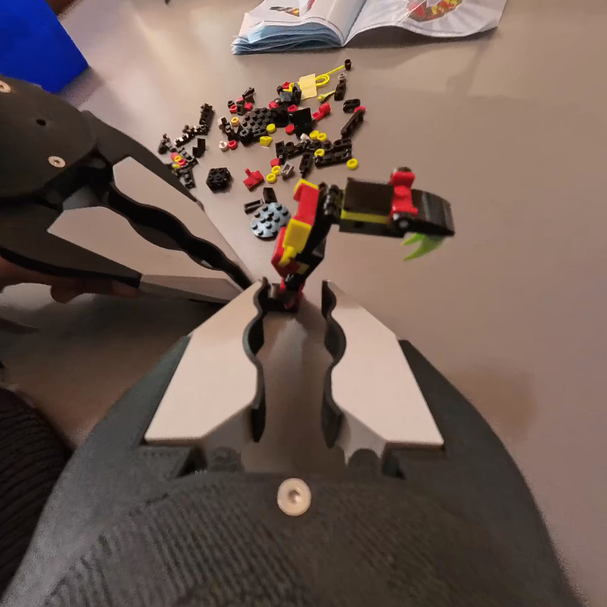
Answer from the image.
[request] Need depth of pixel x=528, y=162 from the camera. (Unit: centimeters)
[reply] around 18.3 cm
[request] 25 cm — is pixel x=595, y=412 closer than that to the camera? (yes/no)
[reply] yes
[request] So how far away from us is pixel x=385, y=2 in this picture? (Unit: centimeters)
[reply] around 27.0 cm
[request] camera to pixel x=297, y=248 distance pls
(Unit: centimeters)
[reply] around 11.1 cm
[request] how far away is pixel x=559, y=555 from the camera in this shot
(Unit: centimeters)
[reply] around 11.2 cm
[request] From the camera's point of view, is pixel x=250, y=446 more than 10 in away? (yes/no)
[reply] no
